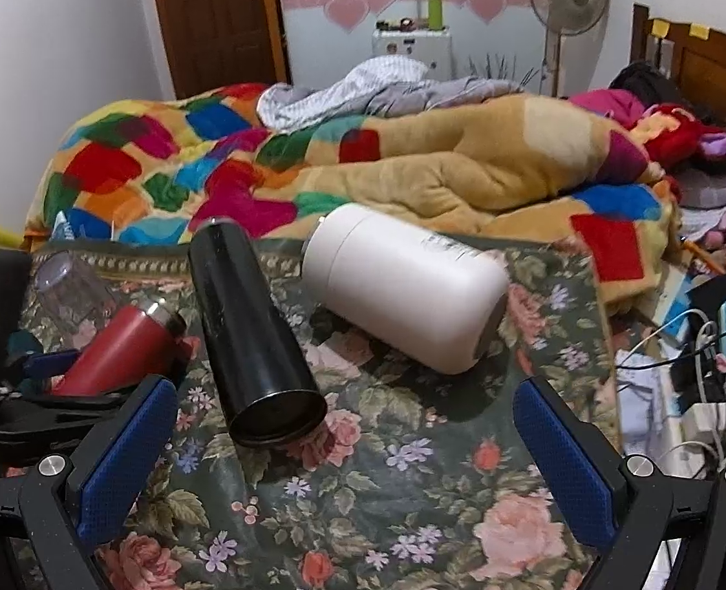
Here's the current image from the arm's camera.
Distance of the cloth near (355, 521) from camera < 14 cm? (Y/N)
N
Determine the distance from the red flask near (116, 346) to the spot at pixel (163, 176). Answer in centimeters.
~60.5 cm
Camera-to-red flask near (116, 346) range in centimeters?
~24.6 cm
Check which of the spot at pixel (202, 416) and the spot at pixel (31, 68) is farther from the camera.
the spot at pixel (31, 68)
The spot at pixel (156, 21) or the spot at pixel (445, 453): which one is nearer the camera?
the spot at pixel (445, 453)
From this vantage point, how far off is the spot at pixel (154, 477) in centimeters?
~22.9 cm
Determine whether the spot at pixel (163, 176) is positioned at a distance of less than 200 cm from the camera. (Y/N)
Y
